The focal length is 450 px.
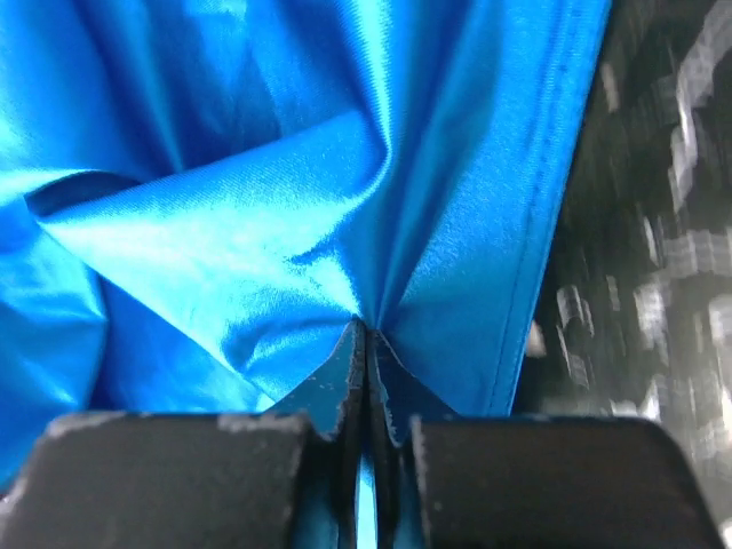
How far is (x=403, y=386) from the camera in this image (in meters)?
0.094

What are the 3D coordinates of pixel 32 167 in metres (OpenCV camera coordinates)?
(-0.102, -0.034, 0.134)

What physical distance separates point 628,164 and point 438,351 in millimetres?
69

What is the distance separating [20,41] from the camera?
12.1 centimetres

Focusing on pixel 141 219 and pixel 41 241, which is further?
pixel 41 241

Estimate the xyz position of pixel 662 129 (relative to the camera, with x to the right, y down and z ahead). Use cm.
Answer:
(6.1, -3.1, 9.3)

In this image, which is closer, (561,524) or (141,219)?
(561,524)

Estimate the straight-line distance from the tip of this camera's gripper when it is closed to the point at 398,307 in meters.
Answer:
0.023

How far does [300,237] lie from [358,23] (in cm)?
5.6

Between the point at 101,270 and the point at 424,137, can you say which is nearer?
the point at 424,137

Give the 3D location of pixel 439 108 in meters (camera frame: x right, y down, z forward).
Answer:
(0.017, -0.043, 0.111)

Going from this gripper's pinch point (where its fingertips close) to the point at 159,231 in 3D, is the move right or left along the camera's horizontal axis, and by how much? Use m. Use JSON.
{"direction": "left", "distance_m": 0.062}

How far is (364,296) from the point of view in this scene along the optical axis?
0.132 m

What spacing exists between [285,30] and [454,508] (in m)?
0.122

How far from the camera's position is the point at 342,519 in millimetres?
62

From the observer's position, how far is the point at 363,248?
0.126 m

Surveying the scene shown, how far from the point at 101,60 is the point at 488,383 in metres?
0.151

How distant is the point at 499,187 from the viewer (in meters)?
0.111

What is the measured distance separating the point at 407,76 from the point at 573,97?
38mm

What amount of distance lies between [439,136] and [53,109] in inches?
4.39

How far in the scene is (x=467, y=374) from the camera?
0.439 ft

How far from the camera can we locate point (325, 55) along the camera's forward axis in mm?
114

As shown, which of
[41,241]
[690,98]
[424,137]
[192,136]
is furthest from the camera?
[41,241]

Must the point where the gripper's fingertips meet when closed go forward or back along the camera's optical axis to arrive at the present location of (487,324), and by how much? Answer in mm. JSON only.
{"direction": "back", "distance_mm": 22}

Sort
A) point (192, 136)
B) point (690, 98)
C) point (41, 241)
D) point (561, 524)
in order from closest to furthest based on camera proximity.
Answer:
point (561, 524) → point (690, 98) → point (192, 136) → point (41, 241)

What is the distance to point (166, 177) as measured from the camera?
131 mm

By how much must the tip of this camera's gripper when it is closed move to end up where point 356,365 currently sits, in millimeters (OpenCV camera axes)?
(-2, 1, -43)
